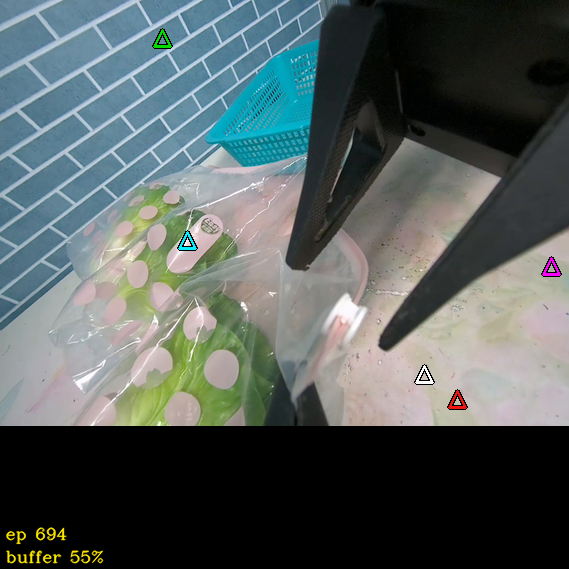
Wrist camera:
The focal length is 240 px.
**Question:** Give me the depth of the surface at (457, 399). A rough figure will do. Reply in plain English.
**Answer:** The z-distance from the camera to the surface at (457, 399) is 17 cm.

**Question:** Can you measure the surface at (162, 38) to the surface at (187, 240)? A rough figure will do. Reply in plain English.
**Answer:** Measured point to point, the surface at (162, 38) and the surface at (187, 240) are 48 cm apart.

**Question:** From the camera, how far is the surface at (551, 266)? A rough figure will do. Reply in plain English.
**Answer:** Along the camera's viewing axis, the surface at (551, 266) is 20 cm out.

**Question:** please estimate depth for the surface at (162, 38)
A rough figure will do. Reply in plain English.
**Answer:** Looking through the camera, the surface at (162, 38) is about 52 cm away.

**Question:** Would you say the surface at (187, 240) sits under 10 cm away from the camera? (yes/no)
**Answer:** No

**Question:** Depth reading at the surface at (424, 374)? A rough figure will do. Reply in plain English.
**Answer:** The camera sees the surface at (424, 374) at a depth of 19 cm.

